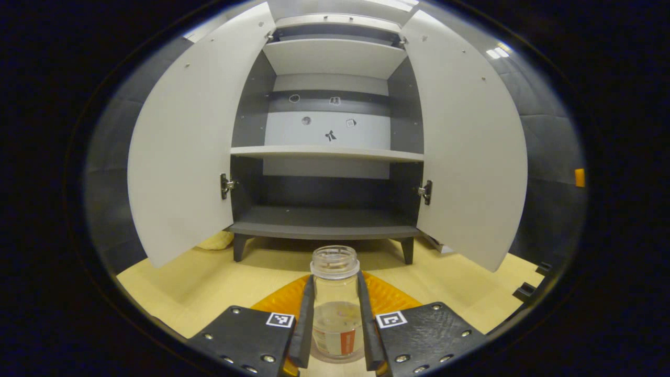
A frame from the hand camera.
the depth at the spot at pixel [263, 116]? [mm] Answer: 535 mm
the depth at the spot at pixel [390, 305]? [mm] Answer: 83 mm
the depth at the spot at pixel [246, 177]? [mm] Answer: 444 mm
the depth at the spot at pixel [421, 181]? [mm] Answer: 386 mm
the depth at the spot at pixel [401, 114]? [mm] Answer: 512 mm
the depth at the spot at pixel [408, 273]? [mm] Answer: 375 mm
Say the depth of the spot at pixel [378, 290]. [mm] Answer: 106 mm
